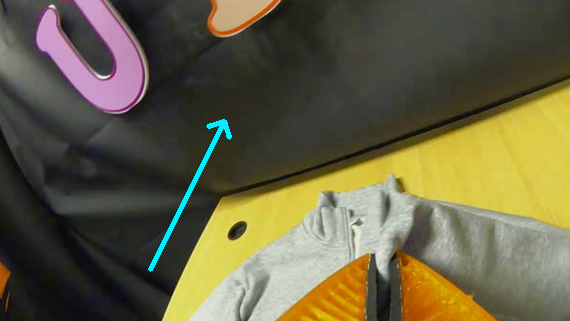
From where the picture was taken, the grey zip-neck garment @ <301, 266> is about 44.8cm away.
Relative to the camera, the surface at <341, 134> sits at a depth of 54.5cm.
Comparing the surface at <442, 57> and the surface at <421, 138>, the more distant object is the surface at <421, 138>.
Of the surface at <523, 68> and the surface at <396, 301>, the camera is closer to the surface at <396, 301>.
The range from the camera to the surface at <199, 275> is 61.1cm.
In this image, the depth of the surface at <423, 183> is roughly 42.9cm.
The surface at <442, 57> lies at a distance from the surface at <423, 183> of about 22.8cm.
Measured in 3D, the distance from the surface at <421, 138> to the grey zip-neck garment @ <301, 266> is 33.3cm.
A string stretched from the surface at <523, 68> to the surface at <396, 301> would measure 49.4cm.
